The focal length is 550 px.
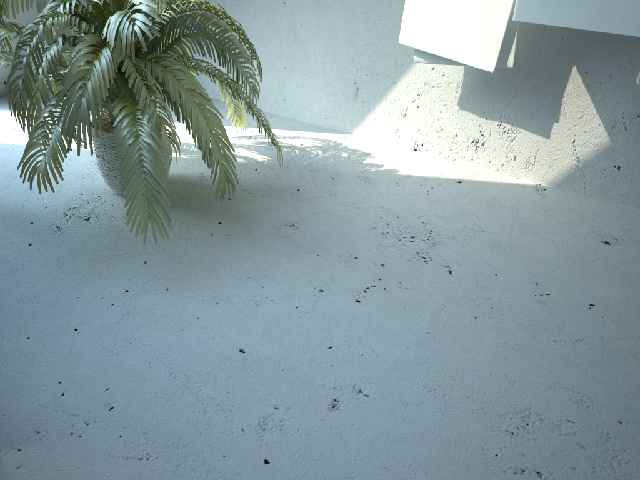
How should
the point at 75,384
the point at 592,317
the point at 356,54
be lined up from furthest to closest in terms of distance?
the point at 356,54 → the point at 592,317 → the point at 75,384

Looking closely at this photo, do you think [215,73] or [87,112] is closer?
[87,112]

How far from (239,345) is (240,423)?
25 centimetres

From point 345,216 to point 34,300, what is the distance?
1.06 m

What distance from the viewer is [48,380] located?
1.35 m

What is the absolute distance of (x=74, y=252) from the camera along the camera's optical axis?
5.97 feet

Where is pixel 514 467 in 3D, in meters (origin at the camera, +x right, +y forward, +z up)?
(0.41, 1.17, -0.48)

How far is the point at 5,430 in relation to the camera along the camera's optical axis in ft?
4.01

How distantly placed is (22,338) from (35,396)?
231mm

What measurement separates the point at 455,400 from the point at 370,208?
95cm

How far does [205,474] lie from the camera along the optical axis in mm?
1142

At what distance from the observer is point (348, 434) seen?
4.05 feet

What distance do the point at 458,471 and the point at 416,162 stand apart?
5.16 feet

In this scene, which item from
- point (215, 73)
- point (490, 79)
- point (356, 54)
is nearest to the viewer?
point (215, 73)

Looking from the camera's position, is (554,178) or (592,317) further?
(554,178)

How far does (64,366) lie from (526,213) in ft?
5.43

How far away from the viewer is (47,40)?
1.60m

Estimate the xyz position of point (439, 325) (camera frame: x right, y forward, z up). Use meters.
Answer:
(0.33, 1.55, -0.24)

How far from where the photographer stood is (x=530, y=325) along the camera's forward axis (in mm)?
1559

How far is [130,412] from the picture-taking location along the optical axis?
127 centimetres

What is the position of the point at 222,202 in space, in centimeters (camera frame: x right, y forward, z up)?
(-38, 213, 14)

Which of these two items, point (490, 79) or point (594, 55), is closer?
point (594, 55)

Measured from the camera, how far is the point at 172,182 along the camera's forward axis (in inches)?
89.3
